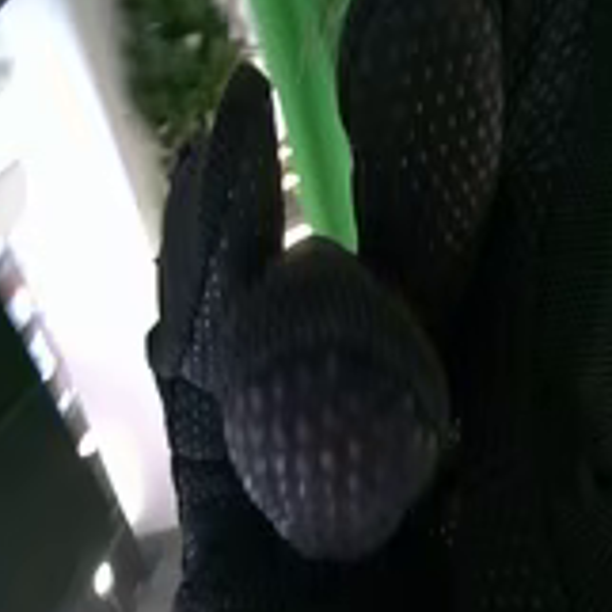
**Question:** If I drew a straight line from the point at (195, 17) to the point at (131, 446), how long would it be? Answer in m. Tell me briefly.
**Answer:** About 1.27 m.

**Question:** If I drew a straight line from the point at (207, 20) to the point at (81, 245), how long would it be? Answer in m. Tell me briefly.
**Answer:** About 0.80 m.

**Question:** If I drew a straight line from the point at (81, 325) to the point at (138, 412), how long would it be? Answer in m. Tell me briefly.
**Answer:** About 0.35 m.

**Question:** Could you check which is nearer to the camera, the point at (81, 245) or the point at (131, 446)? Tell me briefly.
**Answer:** The point at (81, 245) is in front.

